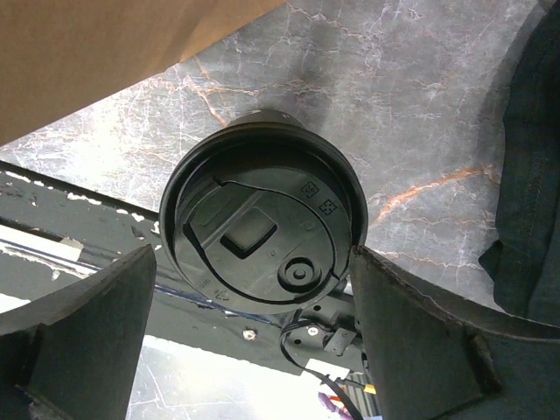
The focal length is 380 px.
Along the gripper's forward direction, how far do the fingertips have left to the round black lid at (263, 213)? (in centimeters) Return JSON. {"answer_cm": 0.9}
